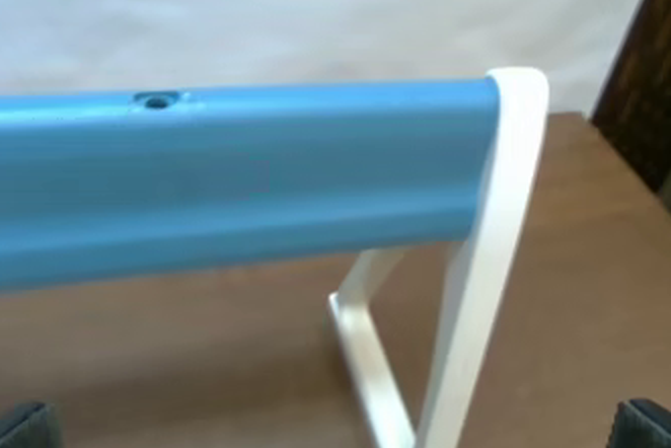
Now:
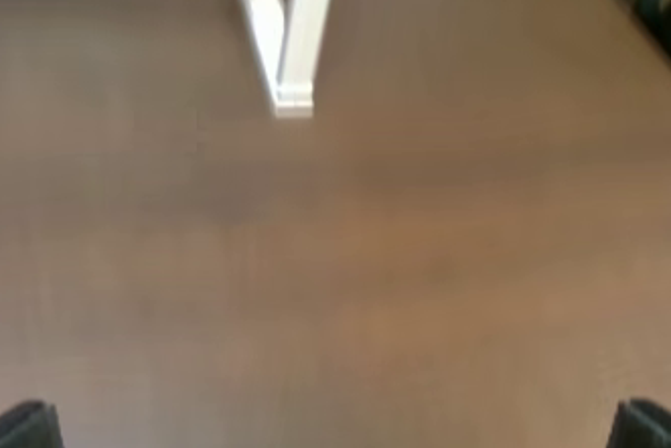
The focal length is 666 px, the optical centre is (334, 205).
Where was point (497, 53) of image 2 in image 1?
[612, 375]
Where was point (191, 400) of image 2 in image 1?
out of view
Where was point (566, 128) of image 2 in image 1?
out of view
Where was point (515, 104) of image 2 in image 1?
hidden
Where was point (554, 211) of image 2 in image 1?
out of view
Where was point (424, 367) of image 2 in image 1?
out of view
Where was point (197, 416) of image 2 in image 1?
out of view
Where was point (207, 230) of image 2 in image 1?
out of view
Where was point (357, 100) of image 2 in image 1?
out of view
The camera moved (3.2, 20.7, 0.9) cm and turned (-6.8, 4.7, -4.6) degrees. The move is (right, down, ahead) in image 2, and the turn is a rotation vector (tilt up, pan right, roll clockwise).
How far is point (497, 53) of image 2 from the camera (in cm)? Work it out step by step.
Match in image 1: (612, 375)
Lens distortion: small
Corrected for the turn = (612, 375) rotated by (6.8, -4.7, 4.6) degrees = (534, 308)
Shift in y = 308 - 53 = 255 px
Pixels from centre = 308 - 205 = 103 px
Depth = (focal length · move down - pixels from centre · move ahead) / shift = (666 · 20.7 - 103 · 0.9) / 255 = (13786.2 - 92.7) / 255 = 13693.5 / 255 = 53.7 cm
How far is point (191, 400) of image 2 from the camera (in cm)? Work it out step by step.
Match in image 1: out of view, so can't triangulate
Depth ≈ 30.4 cm
